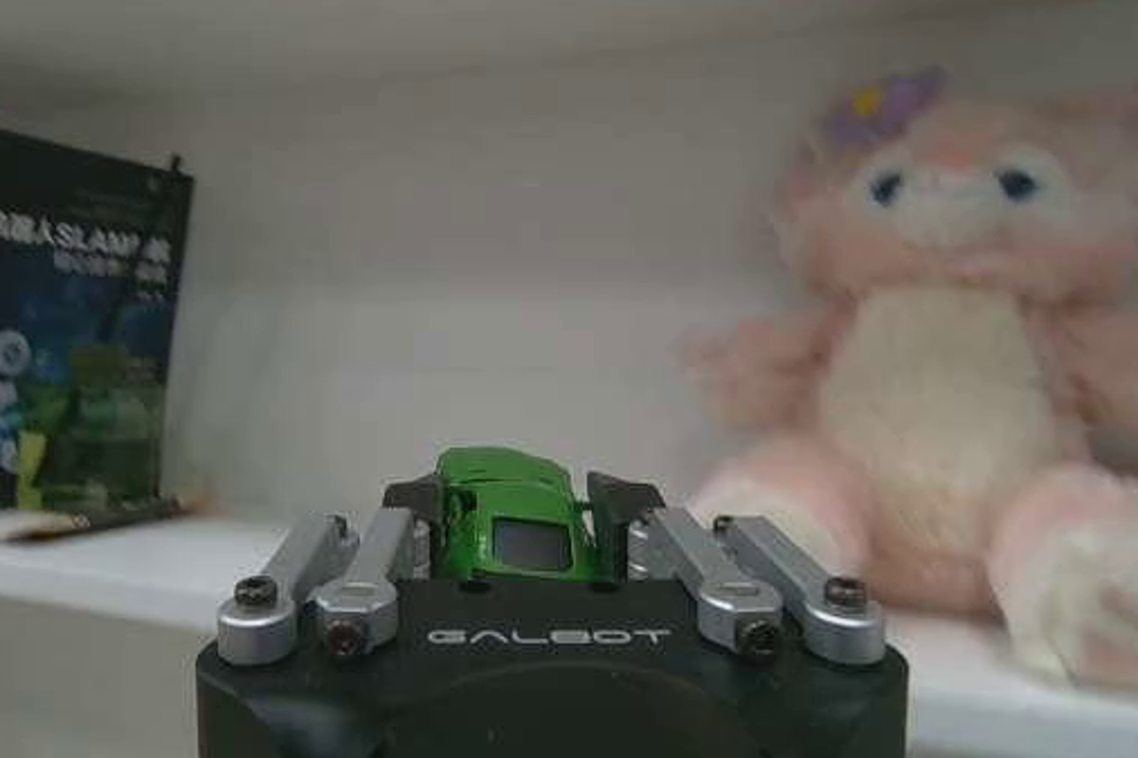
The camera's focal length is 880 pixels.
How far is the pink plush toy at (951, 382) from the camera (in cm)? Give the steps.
Real size ~ 24.1 cm
Opposite edges: (948, 611), (956, 100)
Size in the image = sqrt((956 - 948)**2 + (611 - 100)**2) = 511 px
Depth = focal length * real size / size in the image = 880 * 24.1 / 511 = 41.5 cm
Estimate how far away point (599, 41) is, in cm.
57.9
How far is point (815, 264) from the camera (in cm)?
46.2
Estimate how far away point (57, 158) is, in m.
0.619
